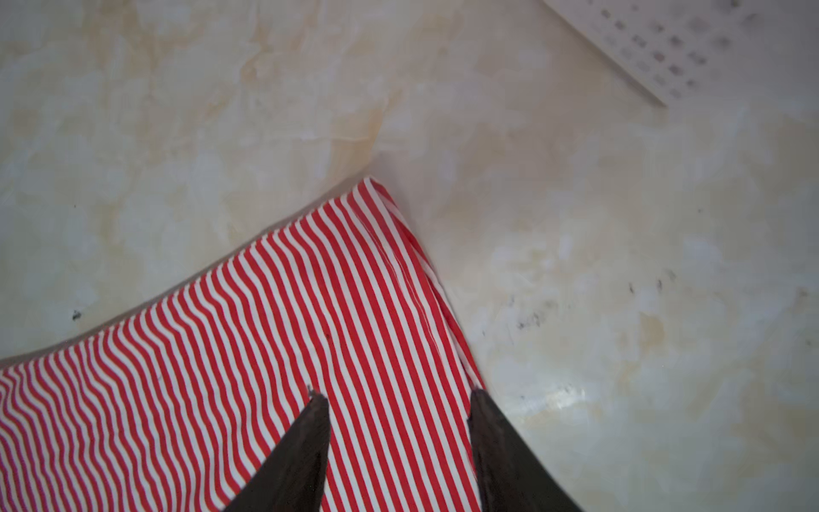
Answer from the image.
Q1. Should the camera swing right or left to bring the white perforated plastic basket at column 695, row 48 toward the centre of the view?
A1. Right

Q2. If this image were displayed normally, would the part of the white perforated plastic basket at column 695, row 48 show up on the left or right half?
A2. Right

